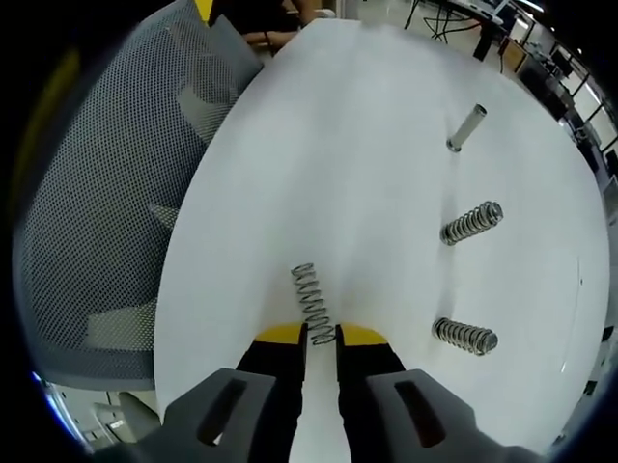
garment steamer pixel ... garment steamer not found
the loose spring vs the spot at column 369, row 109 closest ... the loose spring
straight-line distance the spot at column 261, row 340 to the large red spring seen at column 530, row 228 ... large red spring not visible
